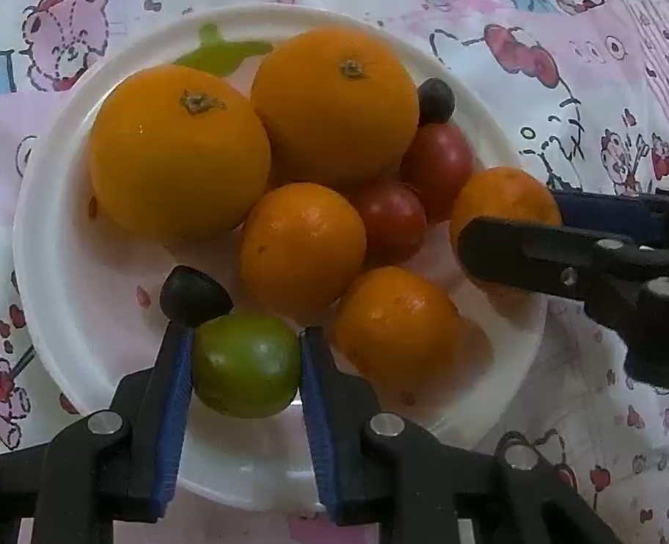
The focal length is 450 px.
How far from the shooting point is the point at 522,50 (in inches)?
8.38

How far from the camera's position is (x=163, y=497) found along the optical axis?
0.067 meters

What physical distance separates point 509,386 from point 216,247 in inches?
4.57

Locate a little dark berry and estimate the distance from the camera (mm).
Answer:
(194, 298), 136 mm

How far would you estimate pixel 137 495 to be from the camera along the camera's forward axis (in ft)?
0.207

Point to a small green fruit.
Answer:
(246, 364)

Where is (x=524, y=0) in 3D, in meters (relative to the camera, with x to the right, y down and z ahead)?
(0.129, -0.162, 0.230)

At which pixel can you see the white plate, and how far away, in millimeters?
[50,267], 122 millimeters

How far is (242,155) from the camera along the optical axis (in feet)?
0.423

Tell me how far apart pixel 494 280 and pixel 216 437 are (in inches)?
3.70

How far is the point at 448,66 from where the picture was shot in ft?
0.669

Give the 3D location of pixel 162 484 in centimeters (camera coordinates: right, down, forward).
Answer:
(-2.7, 3.7, 6.7)

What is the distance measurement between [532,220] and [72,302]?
0.148 metres

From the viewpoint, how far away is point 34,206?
0.122m

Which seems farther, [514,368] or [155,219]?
[514,368]

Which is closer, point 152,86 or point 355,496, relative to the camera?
point 355,496

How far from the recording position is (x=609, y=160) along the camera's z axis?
220mm

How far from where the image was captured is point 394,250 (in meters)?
0.158

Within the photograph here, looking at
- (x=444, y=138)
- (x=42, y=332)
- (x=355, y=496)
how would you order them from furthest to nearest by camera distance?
(x=444, y=138) → (x=42, y=332) → (x=355, y=496)

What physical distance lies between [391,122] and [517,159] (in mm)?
71
